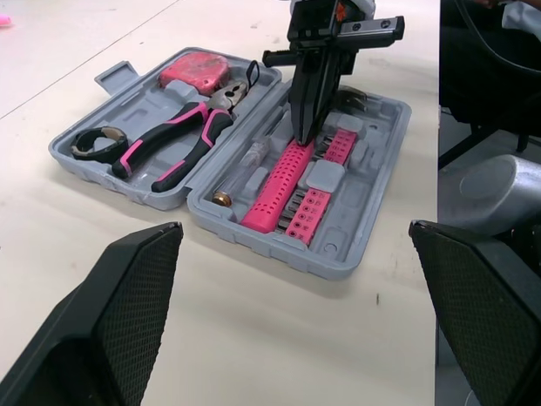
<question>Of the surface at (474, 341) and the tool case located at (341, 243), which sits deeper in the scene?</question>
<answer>The tool case located at (341, 243)</answer>
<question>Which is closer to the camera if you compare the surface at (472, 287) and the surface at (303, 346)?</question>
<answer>The surface at (472, 287)</answer>
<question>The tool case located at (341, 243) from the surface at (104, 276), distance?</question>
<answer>16.9 cm</answer>
